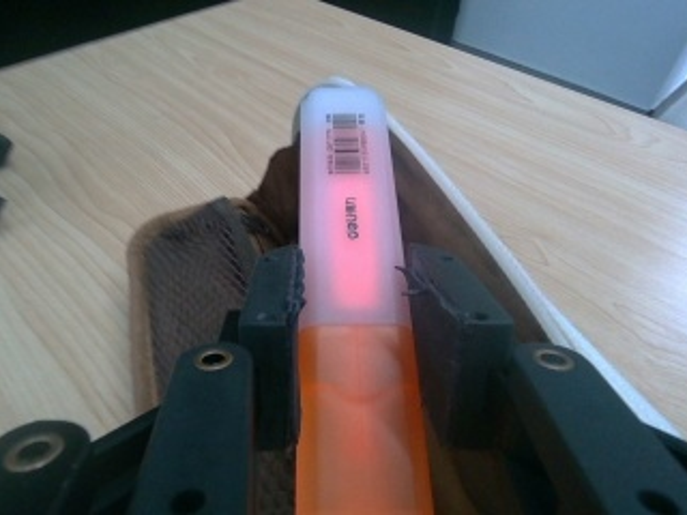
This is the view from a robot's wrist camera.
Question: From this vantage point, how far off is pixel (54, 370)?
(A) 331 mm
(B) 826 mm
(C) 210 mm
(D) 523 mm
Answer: C

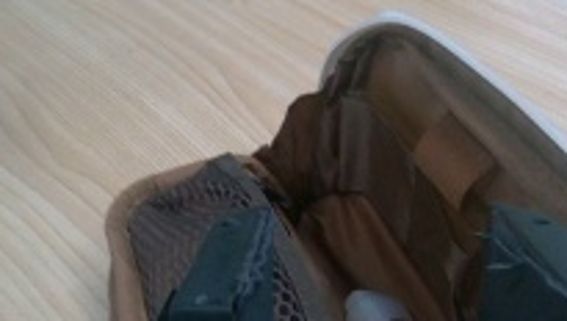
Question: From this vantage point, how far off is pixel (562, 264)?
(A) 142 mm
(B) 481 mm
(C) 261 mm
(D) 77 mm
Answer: D

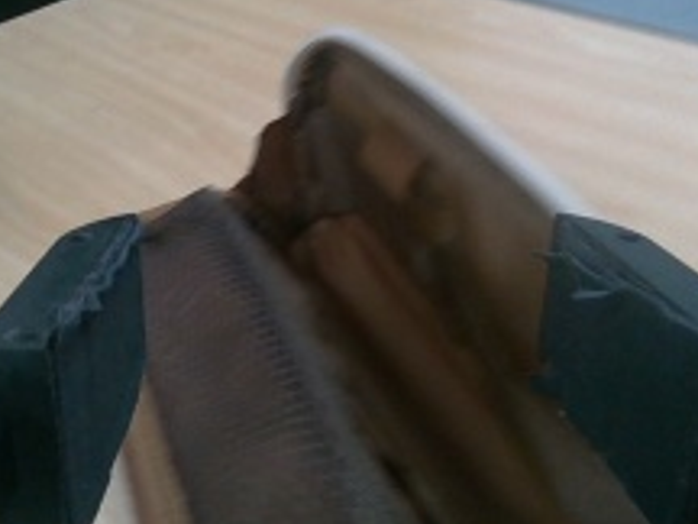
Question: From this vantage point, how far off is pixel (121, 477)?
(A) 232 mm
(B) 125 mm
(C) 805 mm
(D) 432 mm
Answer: A

